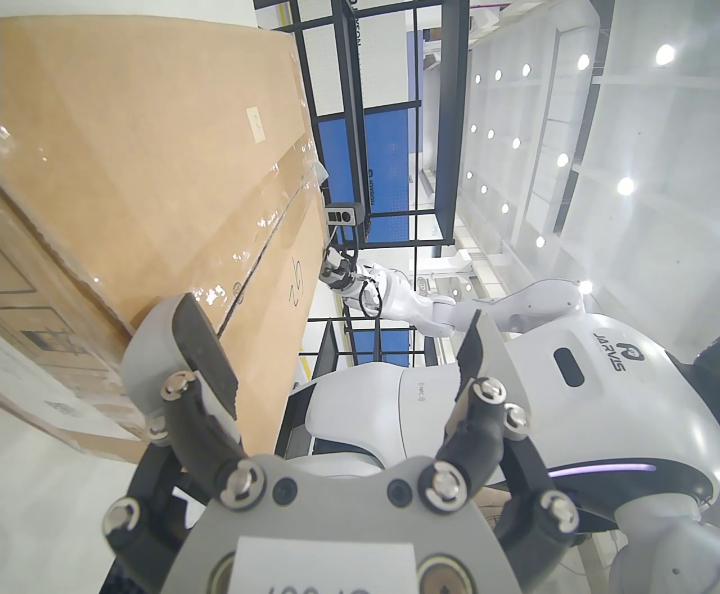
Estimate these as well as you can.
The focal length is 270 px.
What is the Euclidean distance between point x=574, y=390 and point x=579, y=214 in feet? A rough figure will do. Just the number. 17
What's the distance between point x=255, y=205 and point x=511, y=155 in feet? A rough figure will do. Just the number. 19
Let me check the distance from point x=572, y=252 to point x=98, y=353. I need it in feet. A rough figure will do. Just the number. 19
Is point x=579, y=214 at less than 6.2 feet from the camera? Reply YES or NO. NO.
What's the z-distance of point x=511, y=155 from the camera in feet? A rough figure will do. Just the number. 15
